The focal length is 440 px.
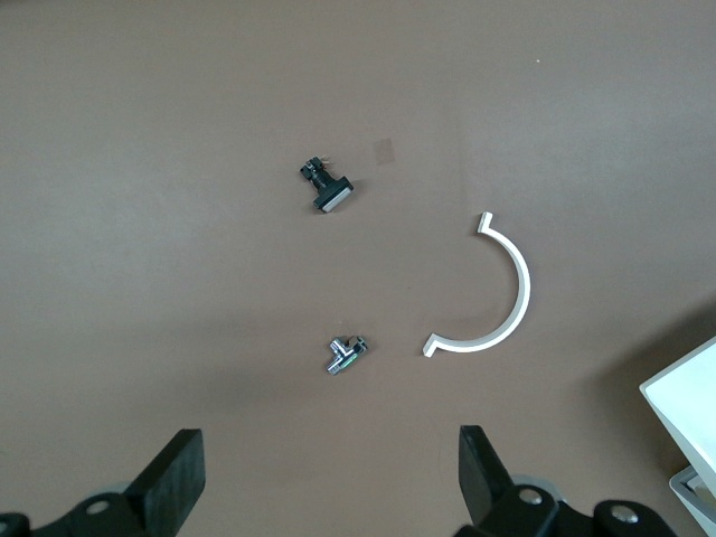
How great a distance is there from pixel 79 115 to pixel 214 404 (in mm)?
415

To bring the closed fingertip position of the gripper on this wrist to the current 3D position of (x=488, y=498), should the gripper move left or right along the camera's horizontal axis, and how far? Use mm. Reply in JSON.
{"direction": "right", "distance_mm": 45}

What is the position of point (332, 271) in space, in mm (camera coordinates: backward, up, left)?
(-557, 3, 37)

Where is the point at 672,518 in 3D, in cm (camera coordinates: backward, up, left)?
(-56.8, -32.3, -41.0)

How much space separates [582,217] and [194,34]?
1.755 ft

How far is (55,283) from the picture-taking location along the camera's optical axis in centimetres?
57.8

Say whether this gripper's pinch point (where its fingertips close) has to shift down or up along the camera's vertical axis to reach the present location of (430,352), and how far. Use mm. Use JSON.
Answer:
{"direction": "down", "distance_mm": 38}

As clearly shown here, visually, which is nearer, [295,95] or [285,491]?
[295,95]

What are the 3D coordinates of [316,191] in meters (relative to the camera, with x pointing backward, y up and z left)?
(-0.548, 0.103, 0.057)

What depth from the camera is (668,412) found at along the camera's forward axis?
46.6 cm

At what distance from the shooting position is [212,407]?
58.4 centimetres

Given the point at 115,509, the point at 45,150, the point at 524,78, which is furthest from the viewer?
the point at 45,150

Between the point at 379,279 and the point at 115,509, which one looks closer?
the point at 115,509

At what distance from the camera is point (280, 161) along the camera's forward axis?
0.547 meters

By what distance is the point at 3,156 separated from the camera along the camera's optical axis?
22.21 inches

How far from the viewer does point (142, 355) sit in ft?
1.908

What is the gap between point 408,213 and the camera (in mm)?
545

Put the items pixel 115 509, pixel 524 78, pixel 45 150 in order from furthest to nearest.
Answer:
pixel 45 150, pixel 524 78, pixel 115 509

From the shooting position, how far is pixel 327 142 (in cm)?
54.2

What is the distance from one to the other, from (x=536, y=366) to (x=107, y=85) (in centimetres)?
65.6

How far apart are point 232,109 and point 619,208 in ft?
1.634

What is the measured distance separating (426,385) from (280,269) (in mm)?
243

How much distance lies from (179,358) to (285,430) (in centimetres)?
17.2

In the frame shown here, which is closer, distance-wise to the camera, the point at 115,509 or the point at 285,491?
the point at 115,509

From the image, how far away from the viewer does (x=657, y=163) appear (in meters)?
0.524

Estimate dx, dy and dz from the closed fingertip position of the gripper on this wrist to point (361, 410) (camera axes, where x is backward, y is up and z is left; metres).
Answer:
(-0.409, -0.119, -0.011)

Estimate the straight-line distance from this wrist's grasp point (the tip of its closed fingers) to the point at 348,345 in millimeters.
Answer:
394
